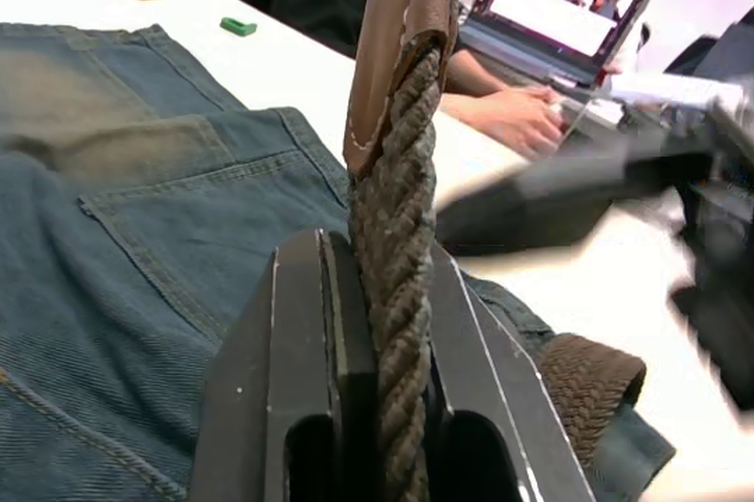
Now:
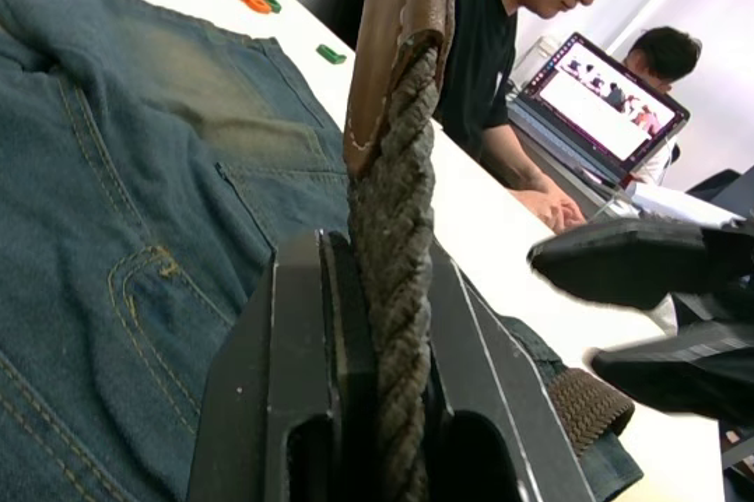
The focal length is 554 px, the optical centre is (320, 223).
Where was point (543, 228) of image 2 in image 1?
[515, 158]
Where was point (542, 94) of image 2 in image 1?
[492, 8]
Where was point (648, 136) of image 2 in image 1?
[613, 23]
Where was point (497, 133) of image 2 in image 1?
[453, 62]
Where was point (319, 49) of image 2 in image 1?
[223, 24]
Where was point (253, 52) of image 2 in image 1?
[133, 47]
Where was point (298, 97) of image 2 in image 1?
[195, 86]
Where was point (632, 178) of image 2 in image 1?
[606, 72]
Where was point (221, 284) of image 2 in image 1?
[73, 377]
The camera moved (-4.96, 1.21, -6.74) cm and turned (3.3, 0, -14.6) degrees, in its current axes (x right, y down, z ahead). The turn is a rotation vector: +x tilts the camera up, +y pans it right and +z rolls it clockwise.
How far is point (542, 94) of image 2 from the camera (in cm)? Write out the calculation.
In image 1: (492, 8)
Lens distortion: small
With the camera's turn undone = (492, 8) rotated by (-3.3, 0, 14.6) degrees = (533, 93)
Disparity in x = 533 - 542 = -9 px, too small to triangulate
Depth ≈ 145.3 cm
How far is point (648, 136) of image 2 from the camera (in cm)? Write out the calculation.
In image 1: (613, 23)
Lens distortion: small
With the camera's turn undone = (613, 23) rotated by (-3.3, 0, 14.6) degrees = (645, 136)
Disparity in x = 645 - 648 = -3 px, too small to triangulate
Depth ≈ 135.7 cm
